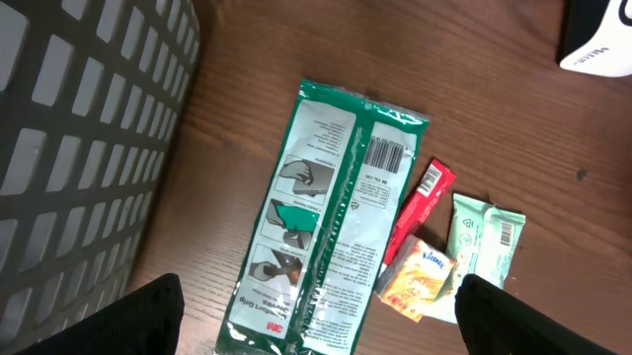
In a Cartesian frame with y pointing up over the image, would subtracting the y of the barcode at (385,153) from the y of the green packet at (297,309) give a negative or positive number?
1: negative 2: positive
1

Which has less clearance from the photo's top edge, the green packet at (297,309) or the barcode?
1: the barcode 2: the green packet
1

